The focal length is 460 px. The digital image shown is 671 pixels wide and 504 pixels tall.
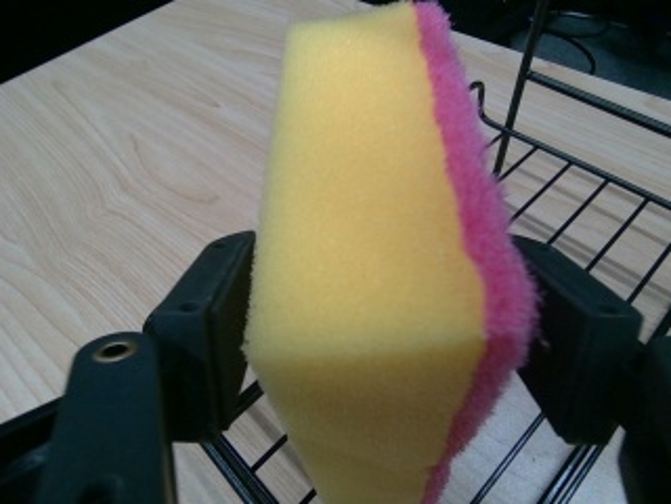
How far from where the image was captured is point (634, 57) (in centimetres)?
143.0

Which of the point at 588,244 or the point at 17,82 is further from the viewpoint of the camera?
the point at 17,82

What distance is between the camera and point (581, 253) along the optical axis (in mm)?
219

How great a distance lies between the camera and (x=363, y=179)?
5.5cm

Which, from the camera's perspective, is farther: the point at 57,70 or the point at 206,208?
the point at 57,70

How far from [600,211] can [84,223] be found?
28.3cm

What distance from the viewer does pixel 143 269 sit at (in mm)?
237

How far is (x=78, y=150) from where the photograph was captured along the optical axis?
306mm

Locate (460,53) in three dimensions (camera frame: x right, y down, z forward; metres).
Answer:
(0.093, -0.148, 0.338)

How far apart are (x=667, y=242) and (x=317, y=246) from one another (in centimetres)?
23.4

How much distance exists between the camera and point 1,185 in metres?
0.29

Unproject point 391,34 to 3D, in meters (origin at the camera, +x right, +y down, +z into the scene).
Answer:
(0.009, -0.036, 0.074)

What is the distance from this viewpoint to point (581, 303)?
0.07 metres

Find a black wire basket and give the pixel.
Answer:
(632, 200)

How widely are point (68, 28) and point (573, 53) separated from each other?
58.30 inches

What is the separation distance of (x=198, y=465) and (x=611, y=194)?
0.24 m

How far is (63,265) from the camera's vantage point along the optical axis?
0.803ft

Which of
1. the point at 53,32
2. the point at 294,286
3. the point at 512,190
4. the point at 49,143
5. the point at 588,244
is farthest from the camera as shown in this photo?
the point at 53,32
